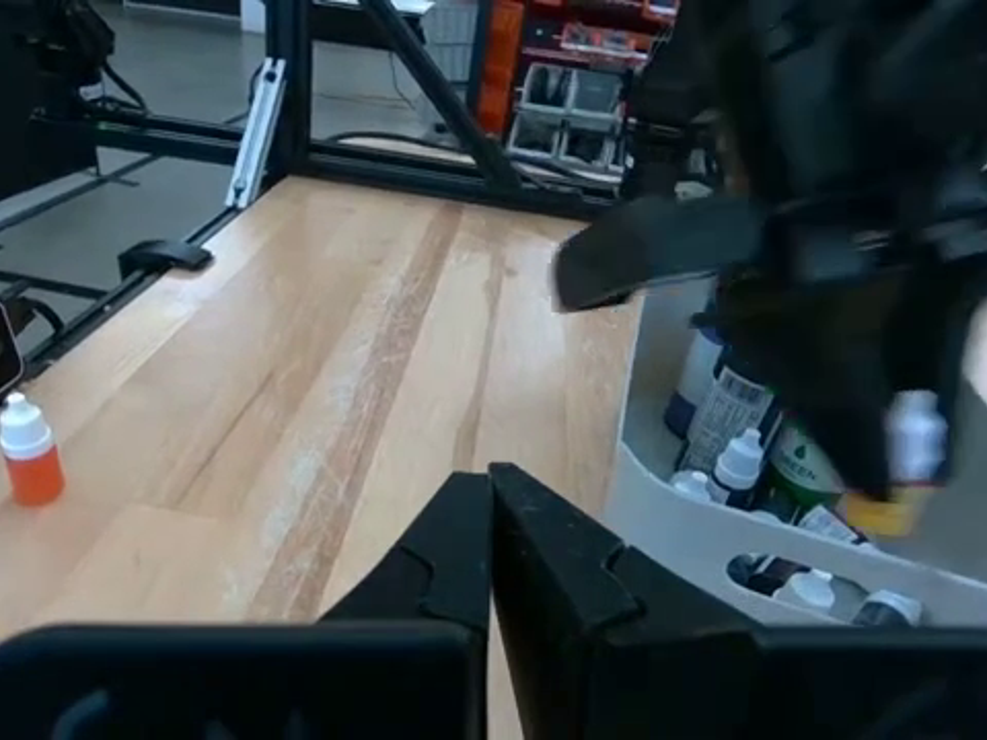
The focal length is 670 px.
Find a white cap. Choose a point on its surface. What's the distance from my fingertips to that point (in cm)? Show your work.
Where the fingertips would meet: pixel (488, 487), depth ≈ 10.9 cm
White cap: pixel (23, 430), depth ≈ 25.4 cm
Ahead = object depth - fingertip depth = 25.4 - 10.9 = 14.5 cm
Right of the fingertips ≈ -16.3 cm
Down from the fingertips ≈ 0.4 cm
Straight-line distance = √(ahead² + right² + down²) = √(14.5² + (-16.3)² + 0.4²) = 21.8 cm
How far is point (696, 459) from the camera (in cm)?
31.7
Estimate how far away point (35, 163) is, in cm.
264.8
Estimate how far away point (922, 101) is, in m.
0.169
